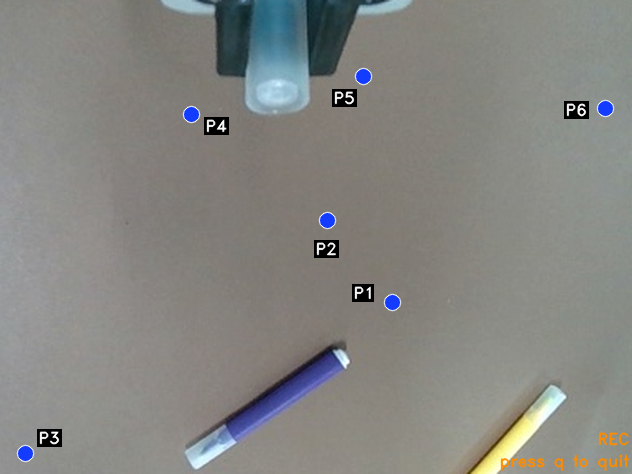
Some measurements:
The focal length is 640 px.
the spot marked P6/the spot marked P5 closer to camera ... spot marked P5
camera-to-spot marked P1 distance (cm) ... 44.9
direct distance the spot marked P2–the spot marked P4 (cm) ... 11.1
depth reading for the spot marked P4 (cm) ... 32.7
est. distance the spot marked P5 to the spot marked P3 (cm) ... 31.2
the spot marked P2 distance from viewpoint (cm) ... 39.4
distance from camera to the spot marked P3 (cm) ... 38.3
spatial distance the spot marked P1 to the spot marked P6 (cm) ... 18.5
